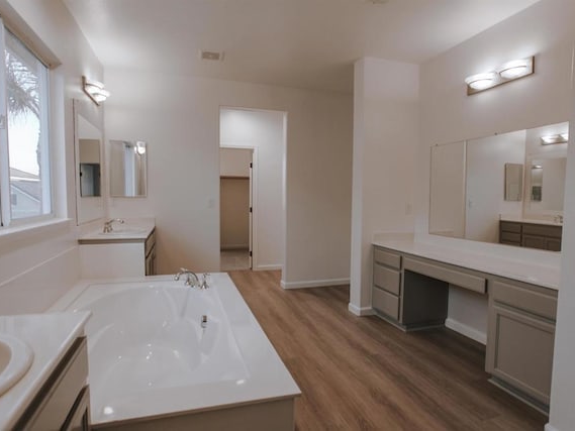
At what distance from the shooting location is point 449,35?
2906 millimetres

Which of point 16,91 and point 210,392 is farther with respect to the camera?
point 16,91

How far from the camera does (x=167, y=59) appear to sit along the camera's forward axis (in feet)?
11.3

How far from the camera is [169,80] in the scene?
3874mm

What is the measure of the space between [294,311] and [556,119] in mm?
2760

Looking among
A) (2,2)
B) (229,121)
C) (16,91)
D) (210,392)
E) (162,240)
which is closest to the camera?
(210,392)

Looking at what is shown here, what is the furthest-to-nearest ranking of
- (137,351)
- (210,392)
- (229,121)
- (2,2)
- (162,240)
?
1. (229,121)
2. (162,240)
3. (137,351)
4. (2,2)
5. (210,392)

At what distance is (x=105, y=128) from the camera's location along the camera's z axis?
12.2 feet

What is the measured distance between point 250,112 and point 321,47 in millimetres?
2280

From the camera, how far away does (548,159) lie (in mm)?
2370

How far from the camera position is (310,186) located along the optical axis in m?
4.48

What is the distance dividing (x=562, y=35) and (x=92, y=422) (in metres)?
3.35

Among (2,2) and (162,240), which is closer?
(2,2)

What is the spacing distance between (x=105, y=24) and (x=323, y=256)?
346cm

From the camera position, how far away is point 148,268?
3162 mm

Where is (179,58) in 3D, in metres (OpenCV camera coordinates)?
(-1.11, -1.62, 3.42)

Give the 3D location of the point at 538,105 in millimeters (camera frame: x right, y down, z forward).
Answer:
(1803, -793, 2420)

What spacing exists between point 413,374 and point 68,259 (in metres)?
2.61

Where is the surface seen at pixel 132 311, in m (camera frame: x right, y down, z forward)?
(-1.16, 0.72, 2.49)

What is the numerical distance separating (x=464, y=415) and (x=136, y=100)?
4.14 m

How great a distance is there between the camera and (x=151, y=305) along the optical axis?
2538 mm

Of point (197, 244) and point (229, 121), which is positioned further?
point (229, 121)

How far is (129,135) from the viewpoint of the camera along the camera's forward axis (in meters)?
3.81
